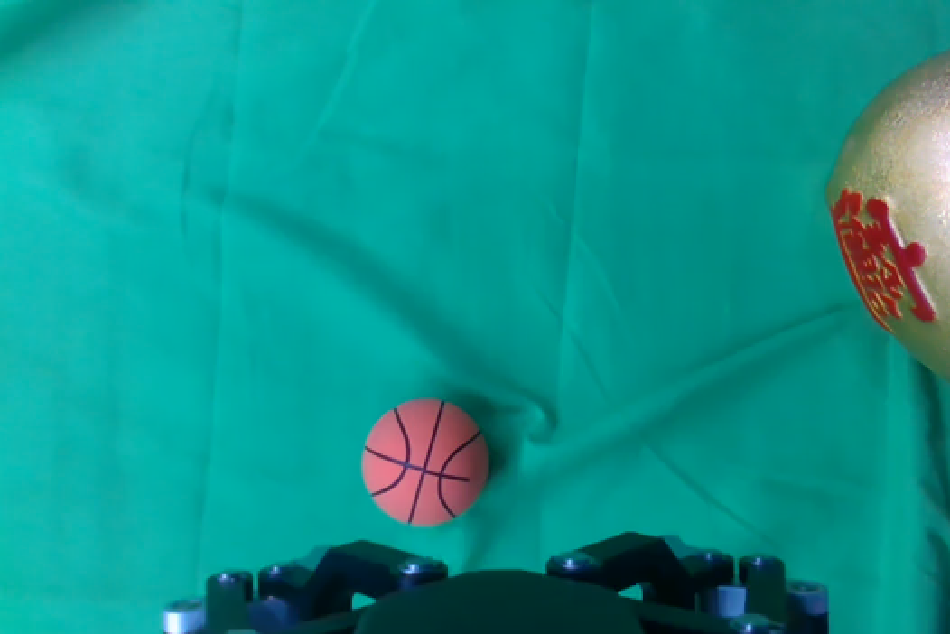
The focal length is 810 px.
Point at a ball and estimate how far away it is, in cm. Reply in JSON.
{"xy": [427, 452], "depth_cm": 36.4}
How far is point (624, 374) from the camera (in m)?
0.417
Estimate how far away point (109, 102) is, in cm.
41.4
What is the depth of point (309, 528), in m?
0.415
